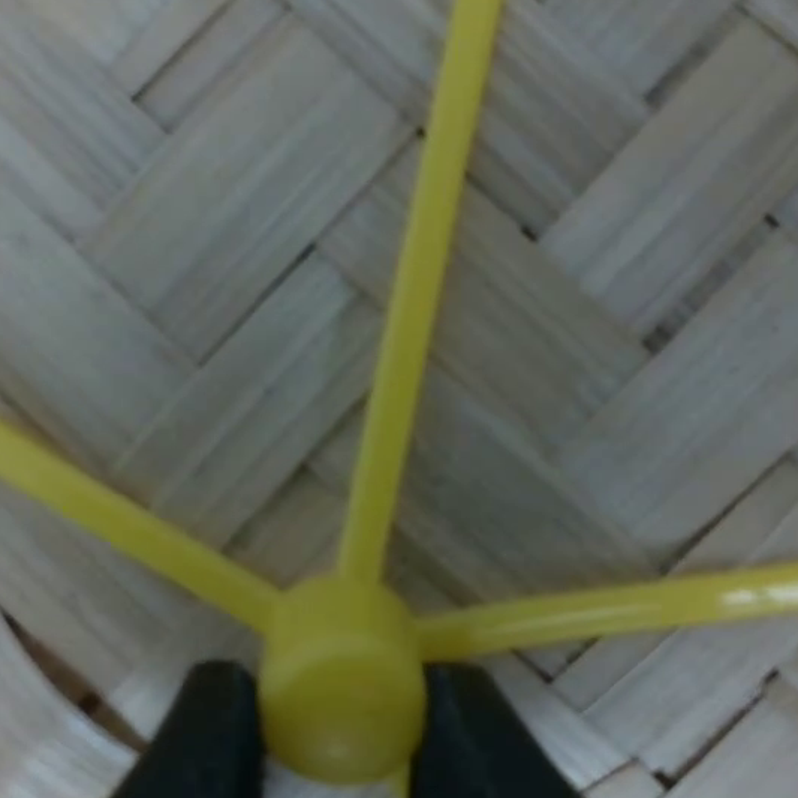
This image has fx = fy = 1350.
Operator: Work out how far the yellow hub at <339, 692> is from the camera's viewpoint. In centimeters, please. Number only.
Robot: 11.0
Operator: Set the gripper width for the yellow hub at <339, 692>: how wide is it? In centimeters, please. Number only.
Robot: 1.3
